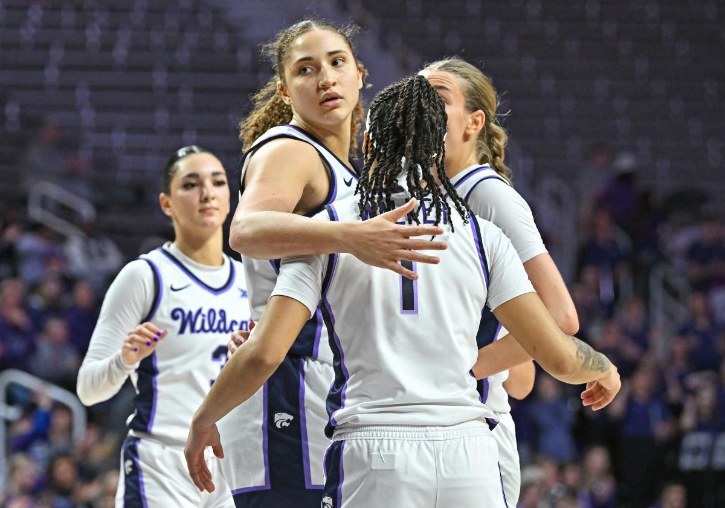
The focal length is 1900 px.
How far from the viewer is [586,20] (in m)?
31.6

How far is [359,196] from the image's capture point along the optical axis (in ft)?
16.4

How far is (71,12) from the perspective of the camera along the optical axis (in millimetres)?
29609

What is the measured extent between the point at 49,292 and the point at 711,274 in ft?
26.7

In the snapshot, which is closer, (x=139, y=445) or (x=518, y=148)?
(x=139, y=445)

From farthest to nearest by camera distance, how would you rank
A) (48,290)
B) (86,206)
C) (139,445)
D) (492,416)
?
(86,206), (48,290), (139,445), (492,416)

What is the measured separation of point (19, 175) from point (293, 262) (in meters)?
20.0

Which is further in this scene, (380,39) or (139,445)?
(380,39)

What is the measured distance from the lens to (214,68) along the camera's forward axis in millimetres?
28953

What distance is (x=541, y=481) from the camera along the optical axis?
17.3 m

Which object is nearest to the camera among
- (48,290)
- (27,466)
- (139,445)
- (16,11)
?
(139,445)

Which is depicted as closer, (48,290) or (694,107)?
(48,290)

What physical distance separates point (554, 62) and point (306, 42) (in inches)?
979

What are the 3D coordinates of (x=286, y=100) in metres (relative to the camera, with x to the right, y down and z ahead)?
(-0.26, -0.52, 6.45)

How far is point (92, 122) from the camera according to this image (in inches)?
1064

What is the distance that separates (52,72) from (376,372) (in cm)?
2389

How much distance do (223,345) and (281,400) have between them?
2.47 metres

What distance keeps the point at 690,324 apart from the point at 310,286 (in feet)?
54.6

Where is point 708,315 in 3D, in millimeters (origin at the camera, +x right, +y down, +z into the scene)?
(3807, 682, 20969)

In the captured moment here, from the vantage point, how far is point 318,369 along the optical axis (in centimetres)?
602

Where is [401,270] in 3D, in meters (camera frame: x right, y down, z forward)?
(0.09, 0.04, 4.54)

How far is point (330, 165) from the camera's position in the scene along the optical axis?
587 cm

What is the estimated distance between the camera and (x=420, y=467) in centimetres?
454
